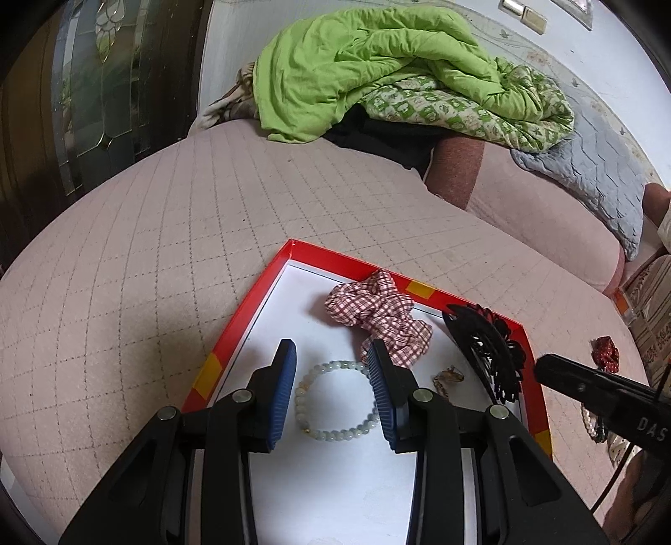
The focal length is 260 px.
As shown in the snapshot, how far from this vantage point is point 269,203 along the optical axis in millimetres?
309

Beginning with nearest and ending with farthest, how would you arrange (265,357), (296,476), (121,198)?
1. (296,476)
2. (265,357)
3. (121,198)

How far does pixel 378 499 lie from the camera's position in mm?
109

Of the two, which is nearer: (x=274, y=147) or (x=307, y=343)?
(x=307, y=343)

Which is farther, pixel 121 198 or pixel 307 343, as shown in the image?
pixel 121 198

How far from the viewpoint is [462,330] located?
208 millimetres

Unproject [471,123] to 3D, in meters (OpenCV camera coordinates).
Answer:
(0.302, -0.344, 0.428)

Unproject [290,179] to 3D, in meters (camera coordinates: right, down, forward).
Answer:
(-0.065, -0.154, 0.369)

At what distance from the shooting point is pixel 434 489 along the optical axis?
4.1 cm

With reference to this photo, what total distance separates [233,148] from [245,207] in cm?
21.3

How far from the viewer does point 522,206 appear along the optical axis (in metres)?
0.474

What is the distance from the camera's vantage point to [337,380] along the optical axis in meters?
0.163

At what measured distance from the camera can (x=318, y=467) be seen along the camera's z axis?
118 millimetres

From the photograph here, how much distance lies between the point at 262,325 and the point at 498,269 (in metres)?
0.359

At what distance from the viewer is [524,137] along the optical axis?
41.1 cm

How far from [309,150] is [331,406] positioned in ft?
1.490

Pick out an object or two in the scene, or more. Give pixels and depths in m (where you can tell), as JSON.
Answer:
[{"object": "red-rimmed tray", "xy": [251, 310], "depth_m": 0.172}, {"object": "pink quilted bed", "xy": [167, 251], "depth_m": 0.213}, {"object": "checked scrunchie", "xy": [377, 310], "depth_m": 0.174}, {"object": "grey pillow", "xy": [595, 179]}, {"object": "pale green bead bracelet", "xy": [335, 433]}, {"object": "green quilt", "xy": [377, 70], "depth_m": 0.422}]
